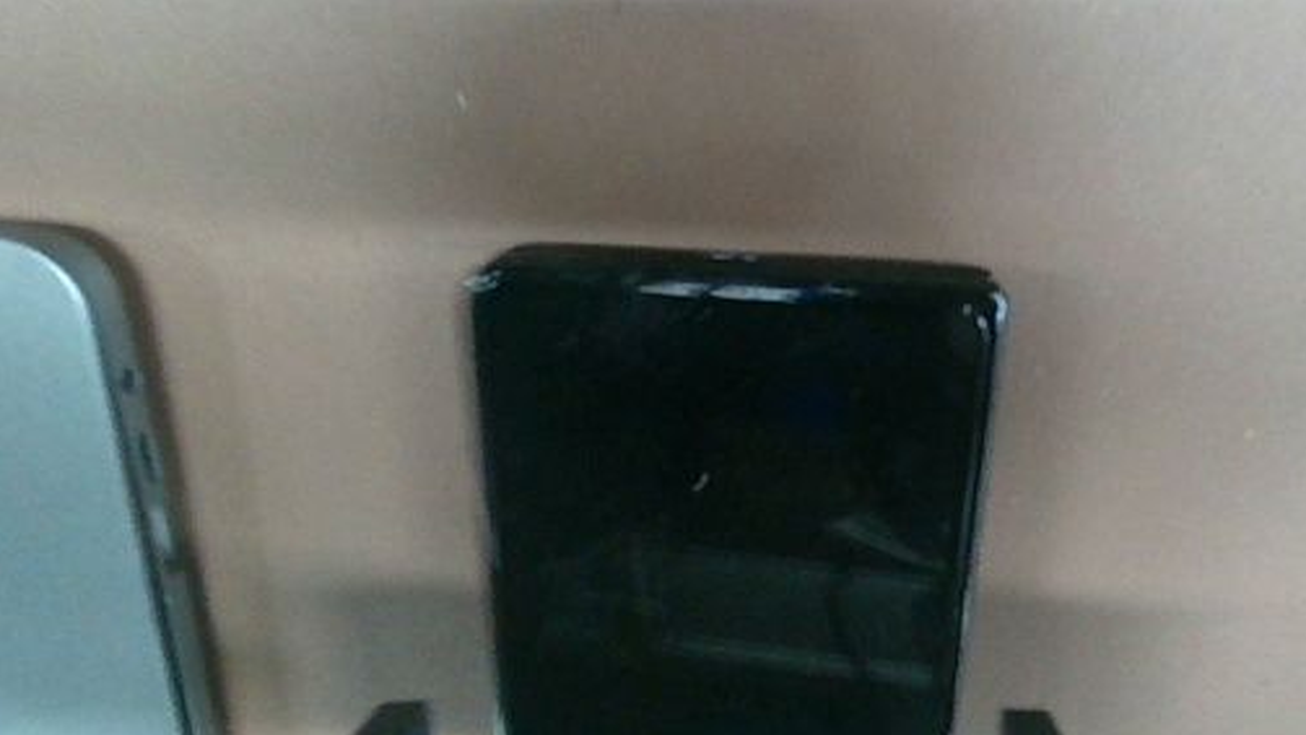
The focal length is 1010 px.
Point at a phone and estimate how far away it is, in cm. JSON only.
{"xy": [730, 575], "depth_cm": 13.9}
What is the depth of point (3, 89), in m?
0.136
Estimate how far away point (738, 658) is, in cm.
14.4
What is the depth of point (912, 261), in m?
0.139
